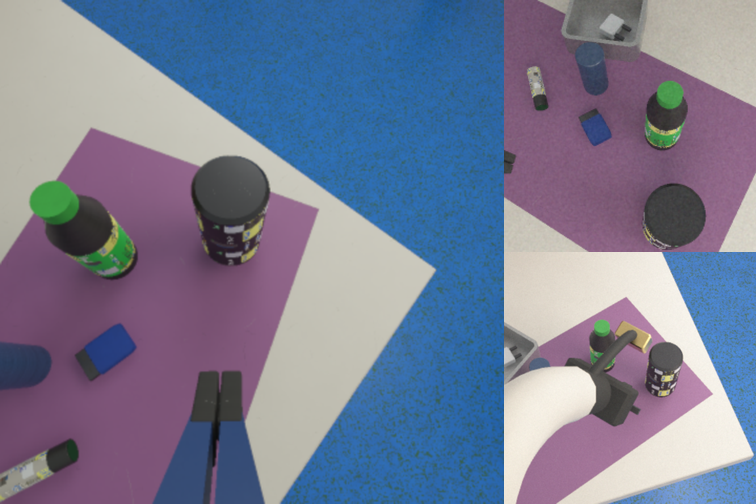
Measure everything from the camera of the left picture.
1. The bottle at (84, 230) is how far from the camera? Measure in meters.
0.263 m
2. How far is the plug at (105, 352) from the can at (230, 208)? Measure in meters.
0.196 m
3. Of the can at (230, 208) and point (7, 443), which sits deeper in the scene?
point (7, 443)
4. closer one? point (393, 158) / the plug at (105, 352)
the plug at (105, 352)
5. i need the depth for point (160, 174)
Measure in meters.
0.410 m
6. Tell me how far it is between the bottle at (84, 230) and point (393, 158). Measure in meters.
1.465 m
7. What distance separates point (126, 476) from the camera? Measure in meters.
0.305 m
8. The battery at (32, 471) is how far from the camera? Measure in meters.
0.284 m
